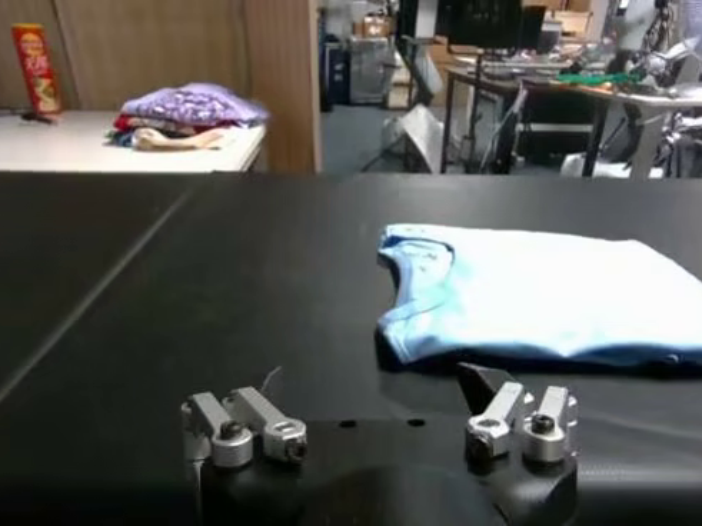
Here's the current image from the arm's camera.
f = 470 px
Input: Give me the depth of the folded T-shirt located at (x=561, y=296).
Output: 382 mm
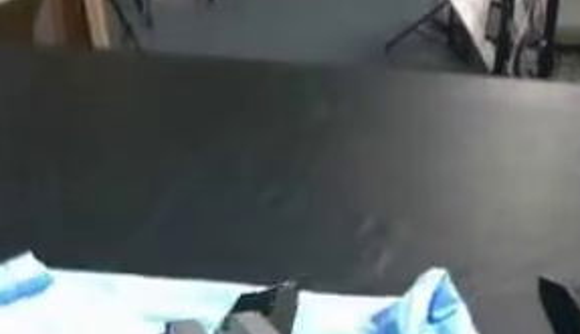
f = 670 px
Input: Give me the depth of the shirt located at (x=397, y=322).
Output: 264 mm
